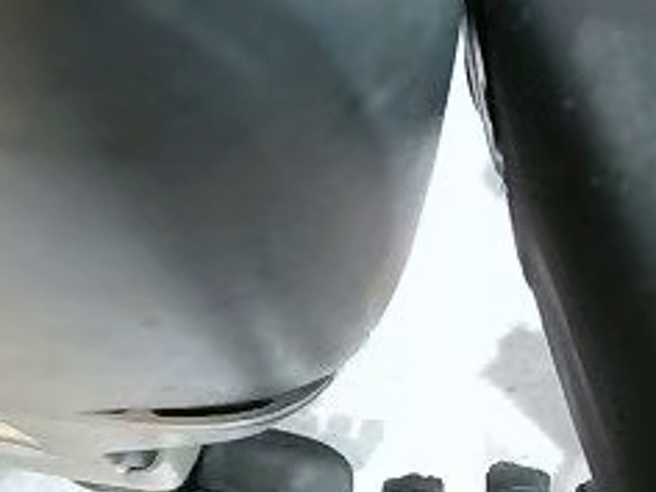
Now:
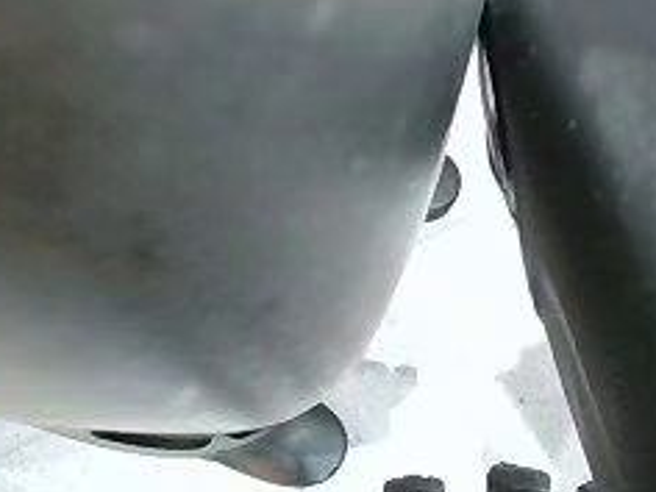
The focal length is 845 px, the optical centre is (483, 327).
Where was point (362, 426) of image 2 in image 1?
[363, 453]
